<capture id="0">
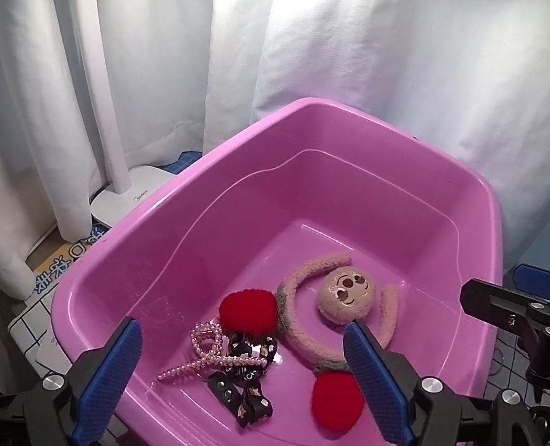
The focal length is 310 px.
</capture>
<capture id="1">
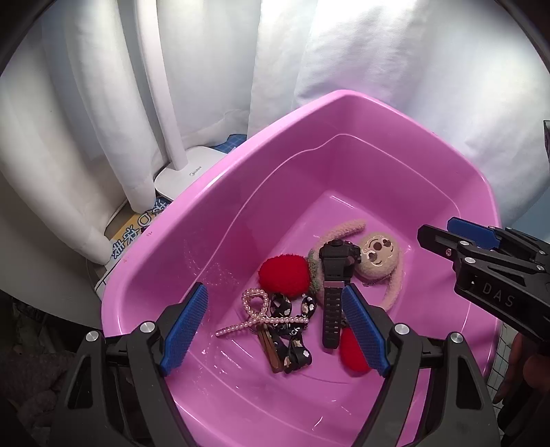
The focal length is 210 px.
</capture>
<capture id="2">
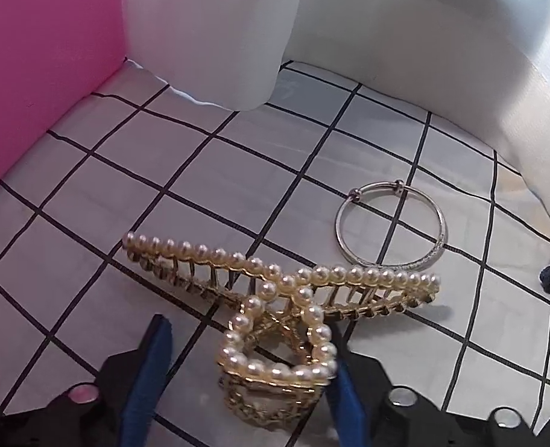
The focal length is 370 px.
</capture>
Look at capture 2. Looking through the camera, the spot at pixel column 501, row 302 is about 139 mm away.
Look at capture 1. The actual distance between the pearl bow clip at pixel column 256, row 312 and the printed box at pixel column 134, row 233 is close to 248 mm.
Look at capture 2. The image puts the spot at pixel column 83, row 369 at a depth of 111 mm.
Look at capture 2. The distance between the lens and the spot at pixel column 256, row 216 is 152 mm.
